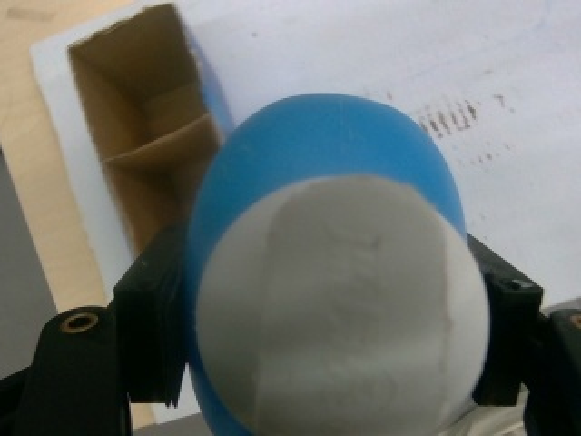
**How far away does the spot at pixel x=536, y=222 sit from the point where this was shot? Measure in centimetres.**
46.1

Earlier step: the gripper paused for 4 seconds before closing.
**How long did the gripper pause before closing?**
4 seconds

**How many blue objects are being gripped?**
One

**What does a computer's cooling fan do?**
It moves air to keep the computer's parts from overheating.

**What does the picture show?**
A black gripper holds a rounded blue object with a pale round patch above a white-covered wooden surface, with an open cardboard box nearby.

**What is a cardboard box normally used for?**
It is used for storing or carrying things.

